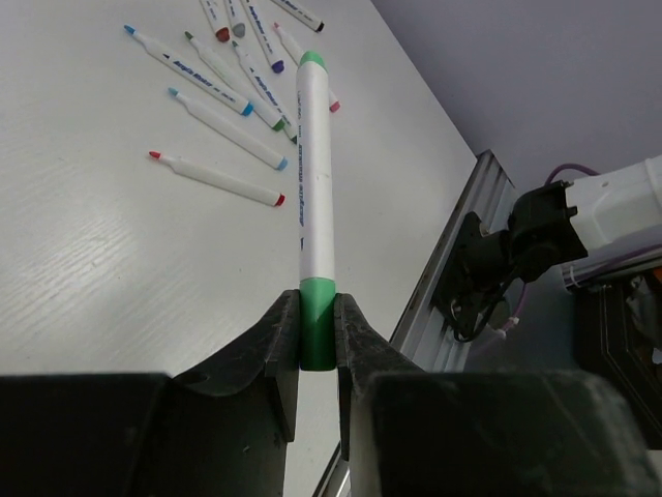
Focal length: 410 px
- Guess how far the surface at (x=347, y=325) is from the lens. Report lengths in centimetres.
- 10.4 cm
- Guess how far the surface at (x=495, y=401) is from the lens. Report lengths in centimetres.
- 3.2 cm
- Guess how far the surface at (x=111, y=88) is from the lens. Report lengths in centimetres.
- 28.4 cm
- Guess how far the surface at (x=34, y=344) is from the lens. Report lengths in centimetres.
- 20.8 cm
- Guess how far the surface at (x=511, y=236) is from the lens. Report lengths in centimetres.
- 44.8 cm
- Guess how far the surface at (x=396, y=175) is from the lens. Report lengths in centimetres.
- 50.0 cm
